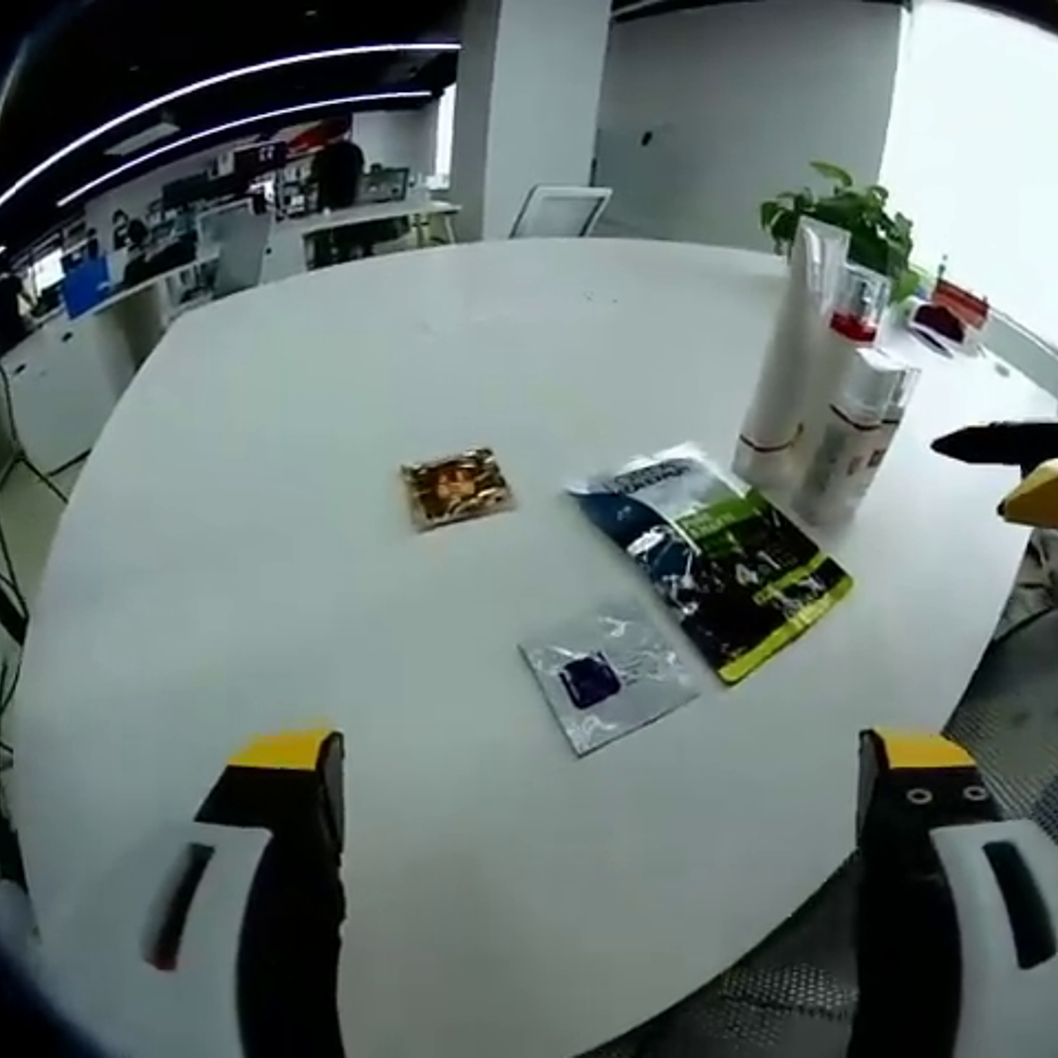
farther object (the potted plant | the small gold packet) - the potted plant
the small gold packet width (real) - 6.2 centimeters
the potted plant @ column 880, row 241 → the small gold packet @ column 463, row 486 length - 96.8 centimeters
